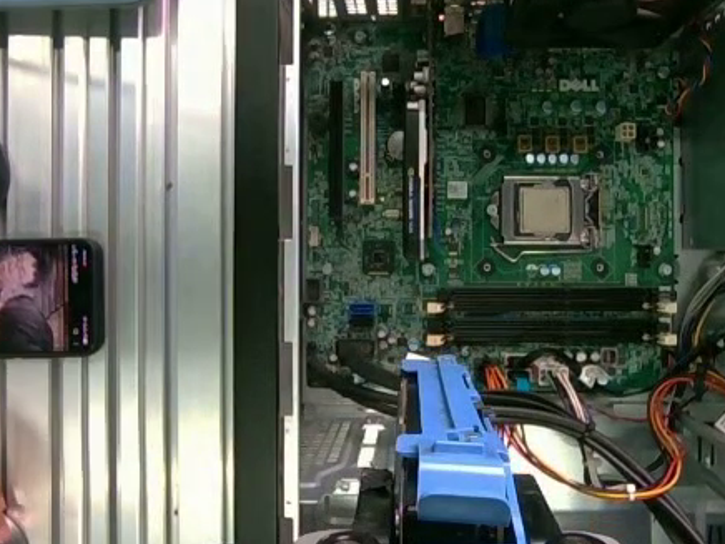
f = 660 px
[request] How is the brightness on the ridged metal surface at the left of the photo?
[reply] It is bright, with strong, washed-out reflections along the ridges.
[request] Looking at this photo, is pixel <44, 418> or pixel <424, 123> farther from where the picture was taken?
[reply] pixel <44, 418>
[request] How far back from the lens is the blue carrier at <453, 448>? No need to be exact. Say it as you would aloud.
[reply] thirteen centimetres
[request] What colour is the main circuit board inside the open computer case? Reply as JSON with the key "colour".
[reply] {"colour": "green"}
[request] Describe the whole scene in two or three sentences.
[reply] An open desktop computer case is seen from above, with a motherboard, processor socket, memory slots and bundles of cables exposed. A blue plastic part sits at the bottom centre. To the left, a smartphone with its screen on lies on a ridged metallic surface.
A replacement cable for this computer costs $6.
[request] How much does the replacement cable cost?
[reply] $6
